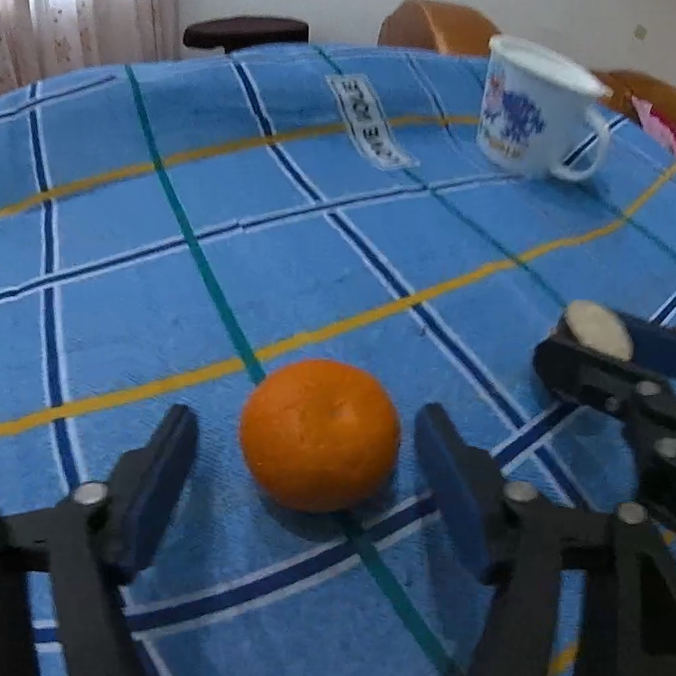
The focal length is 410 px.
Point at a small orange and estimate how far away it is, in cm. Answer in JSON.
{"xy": [319, 427], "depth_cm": 10.4}
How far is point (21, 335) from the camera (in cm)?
15.3
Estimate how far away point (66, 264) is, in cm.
18.5
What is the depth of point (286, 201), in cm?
22.8
